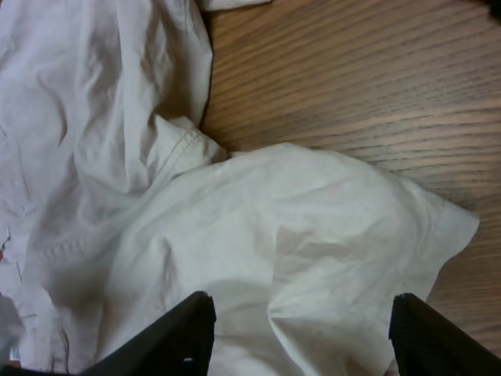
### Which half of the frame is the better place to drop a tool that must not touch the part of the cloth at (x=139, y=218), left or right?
right

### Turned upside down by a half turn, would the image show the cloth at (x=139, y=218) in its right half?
yes

